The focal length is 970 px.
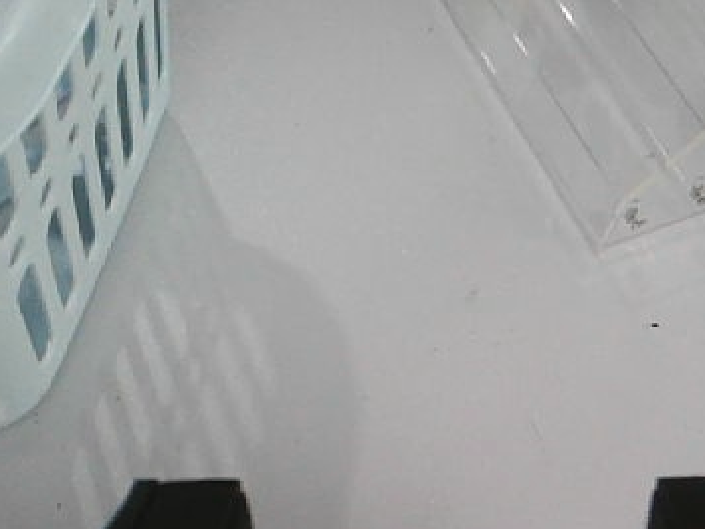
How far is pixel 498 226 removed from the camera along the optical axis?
0.384m

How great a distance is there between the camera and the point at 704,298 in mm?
372

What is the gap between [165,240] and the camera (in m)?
0.373

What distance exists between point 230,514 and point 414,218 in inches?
11.24

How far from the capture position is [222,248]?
372 millimetres

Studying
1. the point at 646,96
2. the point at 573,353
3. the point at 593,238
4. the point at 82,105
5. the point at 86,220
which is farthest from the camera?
the point at 646,96

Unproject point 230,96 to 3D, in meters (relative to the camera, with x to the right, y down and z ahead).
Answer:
(-0.050, -0.069, 0.410)

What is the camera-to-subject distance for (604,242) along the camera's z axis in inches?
15.03

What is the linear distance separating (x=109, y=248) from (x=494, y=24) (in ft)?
0.659

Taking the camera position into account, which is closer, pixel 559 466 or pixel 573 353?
pixel 559 466

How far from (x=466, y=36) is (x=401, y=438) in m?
0.193

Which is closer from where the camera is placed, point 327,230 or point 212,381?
point 212,381

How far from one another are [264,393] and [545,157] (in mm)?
155

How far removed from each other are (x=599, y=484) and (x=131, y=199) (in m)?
0.203

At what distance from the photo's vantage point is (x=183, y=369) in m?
0.346

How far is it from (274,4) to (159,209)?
0.117 m

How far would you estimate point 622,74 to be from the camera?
0.431 meters

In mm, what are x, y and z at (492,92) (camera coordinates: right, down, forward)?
(60, -75, 420)

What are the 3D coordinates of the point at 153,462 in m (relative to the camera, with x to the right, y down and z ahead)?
(-0.066, 0.066, 0.328)

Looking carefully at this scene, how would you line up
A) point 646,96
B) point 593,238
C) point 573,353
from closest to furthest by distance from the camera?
point 573,353 < point 593,238 < point 646,96

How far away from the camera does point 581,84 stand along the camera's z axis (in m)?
0.426

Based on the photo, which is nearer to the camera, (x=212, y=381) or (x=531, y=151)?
(x=212, y=381)

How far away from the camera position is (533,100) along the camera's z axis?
0.419 metres
